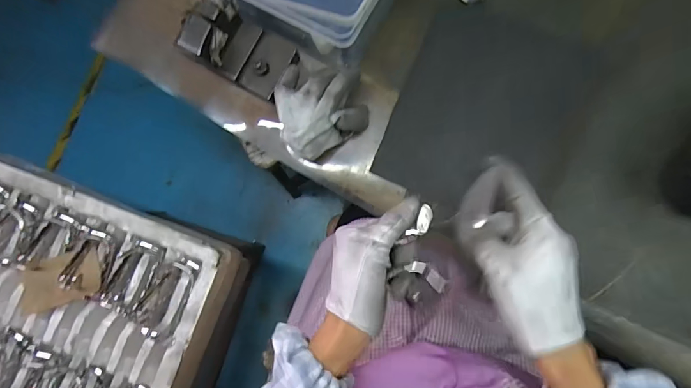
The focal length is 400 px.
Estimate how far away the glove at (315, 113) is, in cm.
40.5
